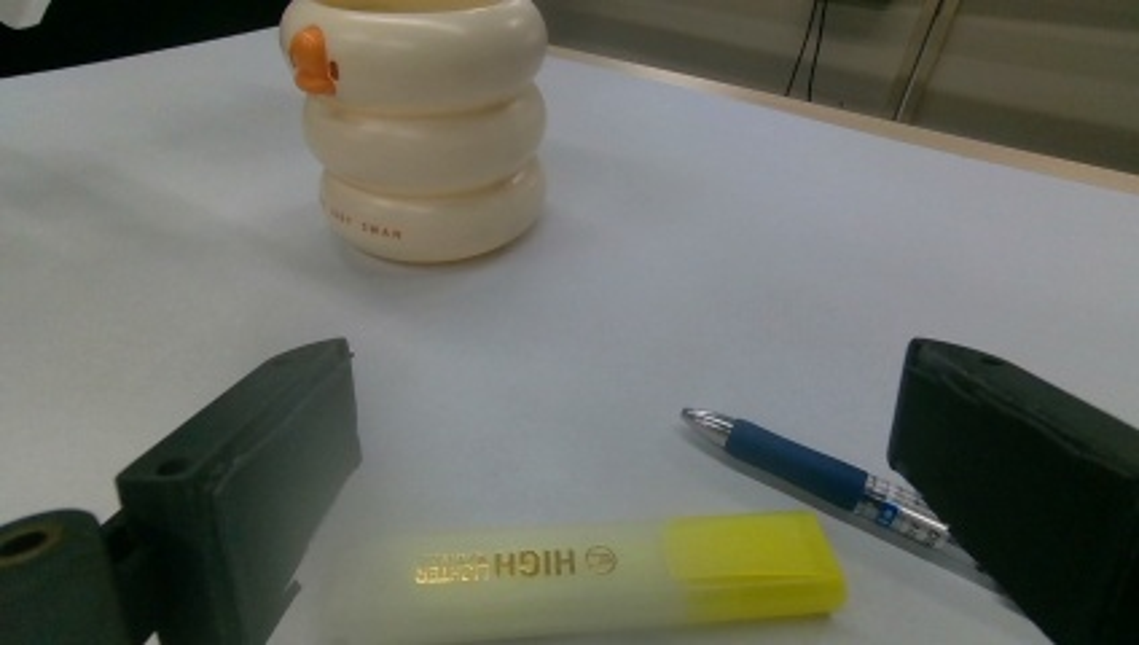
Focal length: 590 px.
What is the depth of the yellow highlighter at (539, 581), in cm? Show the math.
Real span ~ 12.3 cm
Edge pixels: (326, 597), (833, 561)
Apparent span = sqrt((833 - 326)**2 + (597 - 561)**2) = 508 px
Depth = focal length * real span / apparent span = 590 * 12.3 / 508 = 14.3 cm
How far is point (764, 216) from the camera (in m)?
0.295
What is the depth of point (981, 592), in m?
0.147
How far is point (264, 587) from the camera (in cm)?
6.4
